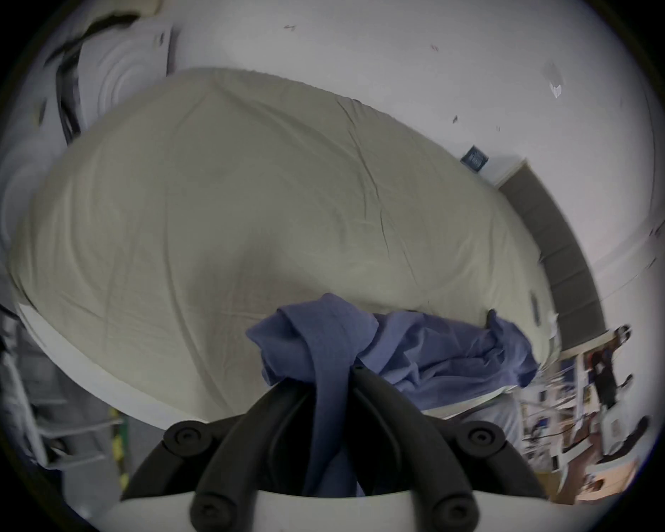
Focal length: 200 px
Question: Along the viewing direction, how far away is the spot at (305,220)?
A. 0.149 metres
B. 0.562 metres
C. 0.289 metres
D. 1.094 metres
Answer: C

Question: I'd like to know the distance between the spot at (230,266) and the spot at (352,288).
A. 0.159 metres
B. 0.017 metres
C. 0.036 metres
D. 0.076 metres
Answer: A

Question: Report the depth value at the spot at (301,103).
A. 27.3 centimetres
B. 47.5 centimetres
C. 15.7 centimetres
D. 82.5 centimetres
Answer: B

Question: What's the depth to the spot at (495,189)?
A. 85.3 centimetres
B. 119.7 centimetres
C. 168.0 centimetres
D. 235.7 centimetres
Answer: A

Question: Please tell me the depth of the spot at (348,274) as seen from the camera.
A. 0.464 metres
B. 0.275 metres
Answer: B

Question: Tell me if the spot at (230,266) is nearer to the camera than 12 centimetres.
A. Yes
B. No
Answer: B

